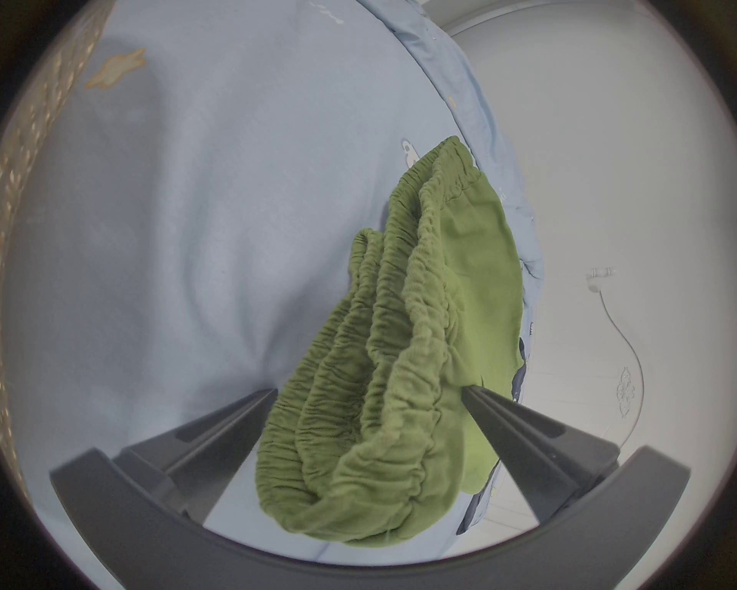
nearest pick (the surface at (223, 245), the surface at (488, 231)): the surface at (223, 245)
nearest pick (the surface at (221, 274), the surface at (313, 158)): the surface at (221, 274)
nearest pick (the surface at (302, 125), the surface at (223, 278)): the surface at (223, 278)
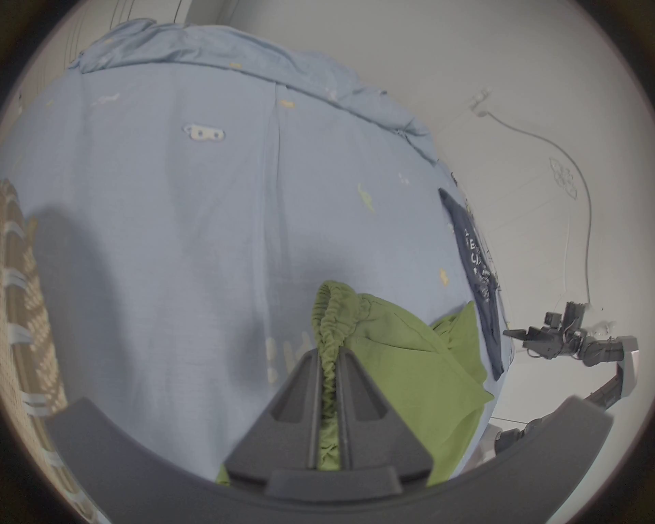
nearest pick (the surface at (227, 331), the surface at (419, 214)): the surface at (227, 331)
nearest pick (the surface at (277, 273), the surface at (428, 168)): the surface at (277, 273)
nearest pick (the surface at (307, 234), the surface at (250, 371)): the surface at (250, 371)
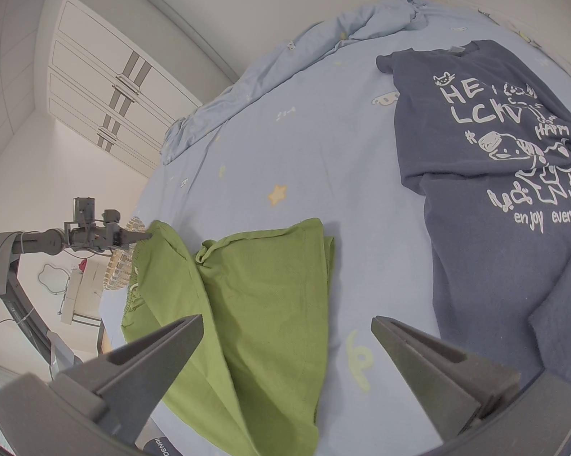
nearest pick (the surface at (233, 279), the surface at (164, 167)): the surface at (233, 279)
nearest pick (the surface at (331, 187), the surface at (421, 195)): the surface at (421, 195)
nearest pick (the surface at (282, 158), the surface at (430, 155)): the surface at (430, 155)
